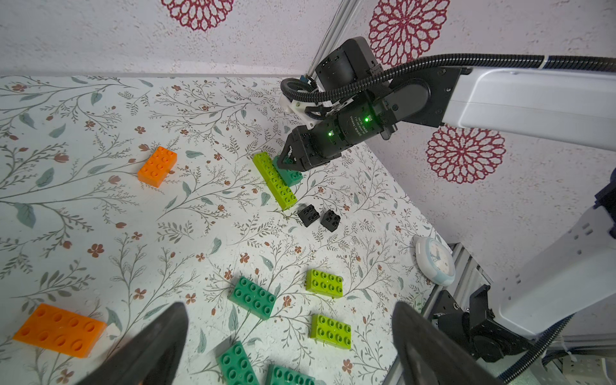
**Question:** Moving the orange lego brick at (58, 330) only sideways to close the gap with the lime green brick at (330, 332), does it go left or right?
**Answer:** right

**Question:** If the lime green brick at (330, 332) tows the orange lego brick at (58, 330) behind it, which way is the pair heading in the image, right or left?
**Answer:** right

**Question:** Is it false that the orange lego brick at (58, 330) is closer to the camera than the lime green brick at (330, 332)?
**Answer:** no

